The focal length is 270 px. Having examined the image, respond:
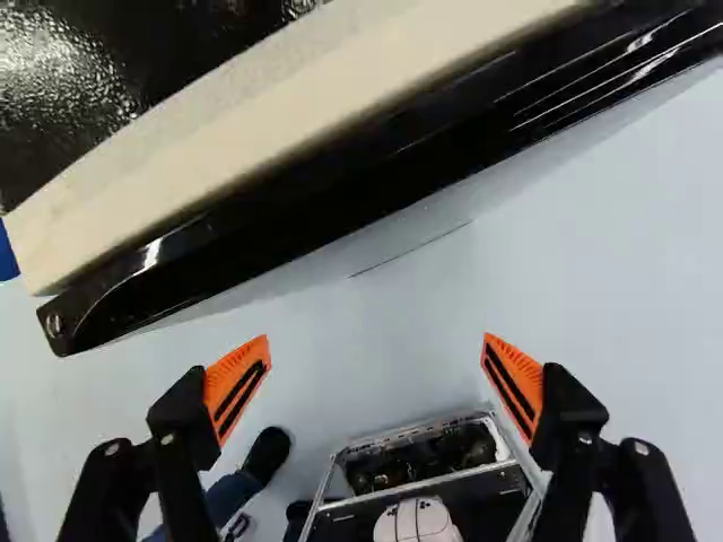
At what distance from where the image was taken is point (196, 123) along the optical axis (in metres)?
0.13

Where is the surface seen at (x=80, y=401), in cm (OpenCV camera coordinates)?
(-127.4, 51.2, 113.6)

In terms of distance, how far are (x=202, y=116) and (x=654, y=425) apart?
136.4 centimetres

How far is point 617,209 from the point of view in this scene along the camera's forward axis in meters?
0.84

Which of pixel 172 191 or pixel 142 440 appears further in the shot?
pixel 142 440

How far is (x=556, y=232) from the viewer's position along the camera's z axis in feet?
2.83

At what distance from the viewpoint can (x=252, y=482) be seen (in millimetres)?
925

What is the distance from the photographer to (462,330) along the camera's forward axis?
3.001 feet

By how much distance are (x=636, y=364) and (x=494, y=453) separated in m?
0.55

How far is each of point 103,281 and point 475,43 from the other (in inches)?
8.57

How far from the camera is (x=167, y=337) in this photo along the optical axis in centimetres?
105.0

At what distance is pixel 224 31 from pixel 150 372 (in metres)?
1.35

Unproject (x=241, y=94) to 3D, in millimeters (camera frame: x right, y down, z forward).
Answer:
(-61, -87, 123)

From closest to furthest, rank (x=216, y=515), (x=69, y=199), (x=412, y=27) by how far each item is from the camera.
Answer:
(x=412, y=27)
(x=69, y=199)
(x=216, y=515)

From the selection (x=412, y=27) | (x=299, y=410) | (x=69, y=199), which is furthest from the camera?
(x=299, y=410)

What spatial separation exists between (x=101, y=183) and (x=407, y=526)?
27.43 inches

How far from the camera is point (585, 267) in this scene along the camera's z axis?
2.822ft

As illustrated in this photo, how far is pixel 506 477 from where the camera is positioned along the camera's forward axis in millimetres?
607

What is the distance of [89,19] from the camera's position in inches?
5.14

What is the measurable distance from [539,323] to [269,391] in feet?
3.23

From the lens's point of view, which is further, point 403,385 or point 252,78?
point 403,385

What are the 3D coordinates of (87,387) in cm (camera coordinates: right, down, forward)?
(-122.7, 44.6, 112.6)
